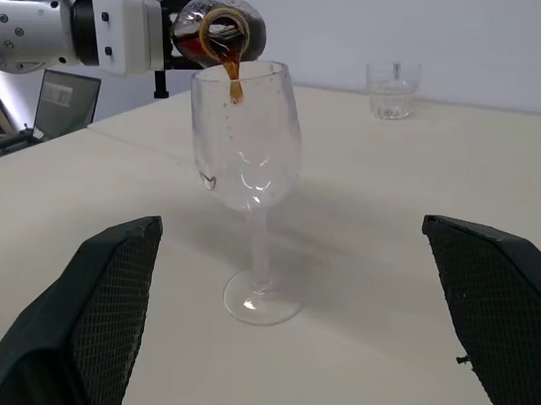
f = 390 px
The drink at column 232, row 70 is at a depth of 0.253 m.
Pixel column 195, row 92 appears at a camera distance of 0.239 m.
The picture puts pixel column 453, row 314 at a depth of 0.092 m.
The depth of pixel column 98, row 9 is 0.241 m.
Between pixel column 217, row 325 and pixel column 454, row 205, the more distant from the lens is pixel column 454, row 205.
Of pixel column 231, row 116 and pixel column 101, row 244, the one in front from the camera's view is pixel column 101, row 244.
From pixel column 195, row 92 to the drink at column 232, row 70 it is 0.032 m.
